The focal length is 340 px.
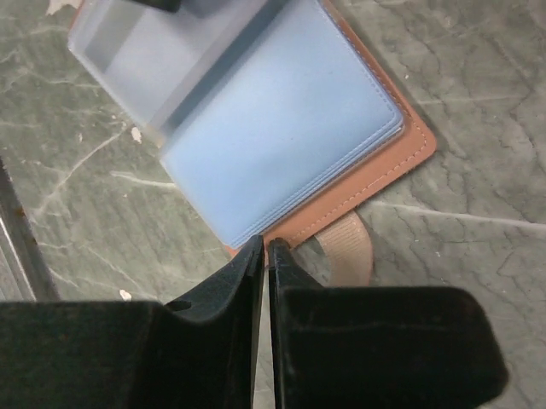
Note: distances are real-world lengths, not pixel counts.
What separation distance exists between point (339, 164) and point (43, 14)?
0.193 m

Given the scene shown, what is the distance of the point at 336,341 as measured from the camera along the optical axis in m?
0.031

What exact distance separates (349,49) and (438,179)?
0.187ft

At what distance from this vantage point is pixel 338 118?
123 mm

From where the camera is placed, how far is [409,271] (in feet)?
0.446

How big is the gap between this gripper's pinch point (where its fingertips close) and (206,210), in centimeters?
3.4

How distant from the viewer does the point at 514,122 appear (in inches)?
4.33

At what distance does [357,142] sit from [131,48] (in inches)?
4.13

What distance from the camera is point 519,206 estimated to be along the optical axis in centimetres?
11.5

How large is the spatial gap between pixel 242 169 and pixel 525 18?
110 millimetres

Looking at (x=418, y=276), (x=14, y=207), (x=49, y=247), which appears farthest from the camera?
(x=14, y=207)

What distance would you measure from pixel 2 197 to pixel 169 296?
175mm

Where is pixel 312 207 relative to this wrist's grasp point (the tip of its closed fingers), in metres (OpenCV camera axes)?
(0.017, -0.015, -0.011)

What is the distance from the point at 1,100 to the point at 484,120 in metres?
0.285

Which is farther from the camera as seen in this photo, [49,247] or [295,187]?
[49,247]

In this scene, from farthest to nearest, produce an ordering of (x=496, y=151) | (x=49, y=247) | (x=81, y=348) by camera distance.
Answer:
(x=49, y=247)
(x=496, y=151)
(x=81, y=348)

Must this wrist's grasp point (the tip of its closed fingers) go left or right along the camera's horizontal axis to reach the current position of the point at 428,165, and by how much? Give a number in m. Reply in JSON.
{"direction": "right", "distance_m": 0.058}

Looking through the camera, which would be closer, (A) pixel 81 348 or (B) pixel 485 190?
(A) pixel 81 348

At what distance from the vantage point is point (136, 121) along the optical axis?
0.518 feet

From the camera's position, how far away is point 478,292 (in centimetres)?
12.7

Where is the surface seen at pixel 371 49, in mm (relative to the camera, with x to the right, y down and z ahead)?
(34, -56, 123)

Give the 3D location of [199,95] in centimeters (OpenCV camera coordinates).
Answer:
(-3.4, -4.6, 14.4)

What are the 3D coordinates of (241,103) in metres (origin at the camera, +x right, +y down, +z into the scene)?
(-0.016, -0.040, 0.137)

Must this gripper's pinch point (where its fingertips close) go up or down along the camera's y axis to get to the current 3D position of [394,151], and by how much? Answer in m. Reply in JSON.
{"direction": "up", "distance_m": 0.035}

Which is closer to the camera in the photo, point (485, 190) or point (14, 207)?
point (485, 190)

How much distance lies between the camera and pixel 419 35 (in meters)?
0.116

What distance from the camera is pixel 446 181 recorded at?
0.403 feet
